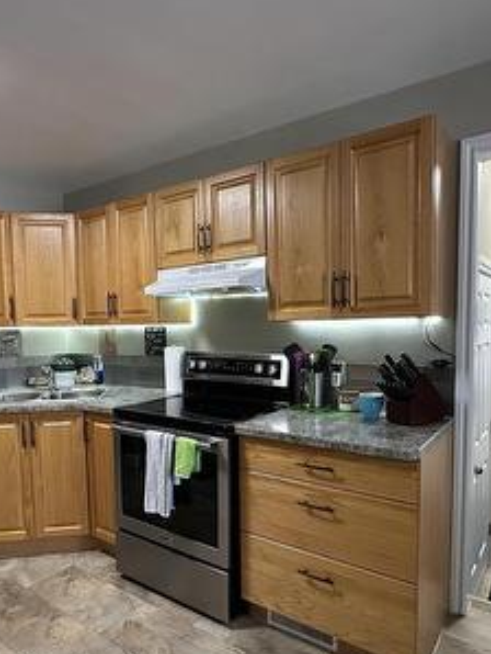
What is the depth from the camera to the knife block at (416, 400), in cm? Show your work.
Opposite edges: (385, 407), (448, 408)
Physical size across the view ≈ 29.1 cm
Apparent size = √((448 - 385)² + (408 - 407)²) = 63 px
Focal length ≈ 450 px
Distance = focal length · physical size / apparent size = 450 · 29.1 / 63 = 207.9 cm
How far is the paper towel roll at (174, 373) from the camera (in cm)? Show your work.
Opposite edges: (174, 345), (172, 396)
Physical size across the view ≈ 35.5 cm
Apparent size = √((174 - 172)² + (396 - 345)²) = 51 px
Distance = focal length · physical size / apparent size = 450 · 35.5 / 51 = 313.2 cm
